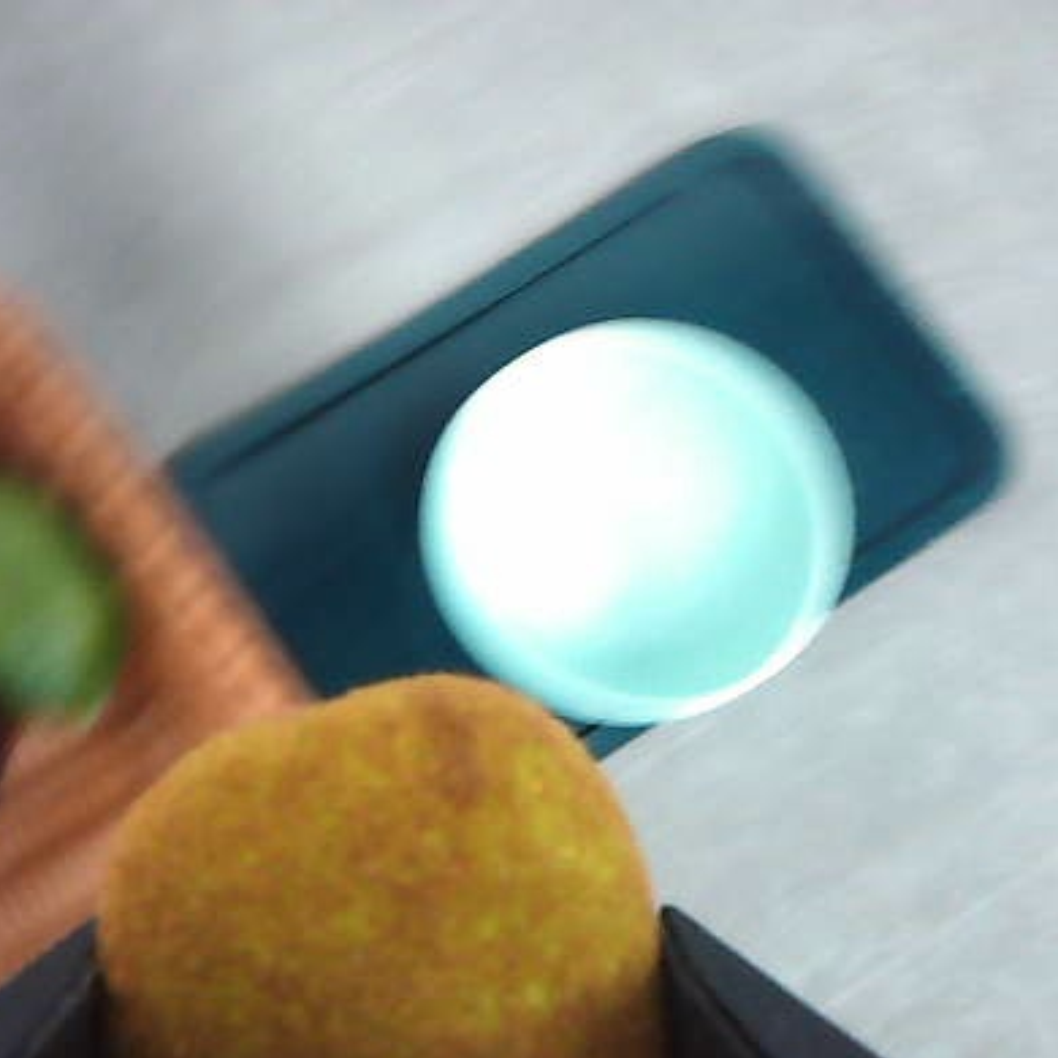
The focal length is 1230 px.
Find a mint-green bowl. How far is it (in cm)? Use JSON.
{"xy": [636, 514], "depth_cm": 42.2}
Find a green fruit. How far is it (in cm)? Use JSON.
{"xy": [17, 598], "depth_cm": 35.4}
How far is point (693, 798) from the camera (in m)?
0.416
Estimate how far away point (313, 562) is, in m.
0.421
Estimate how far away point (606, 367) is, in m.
0.389
